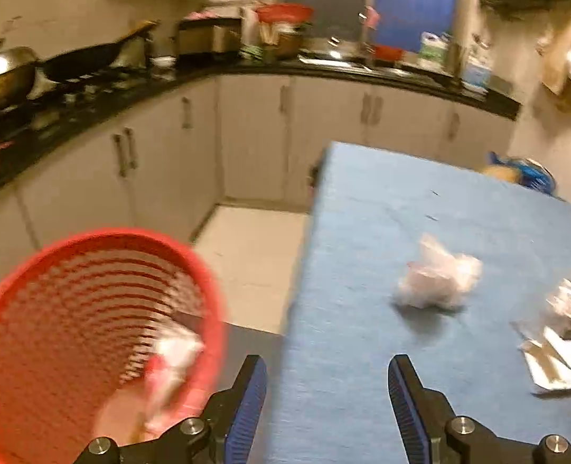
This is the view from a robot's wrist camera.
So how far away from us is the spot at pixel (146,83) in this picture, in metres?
0.966 m.
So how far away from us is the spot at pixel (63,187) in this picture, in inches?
24.6 in from the camera.
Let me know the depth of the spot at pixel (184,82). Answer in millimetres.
Approximately 1103 mm.
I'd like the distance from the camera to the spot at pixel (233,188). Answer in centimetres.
Around 173.6 cm.
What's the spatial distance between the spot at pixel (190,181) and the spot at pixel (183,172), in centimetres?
My estimate is 9.2 cm.
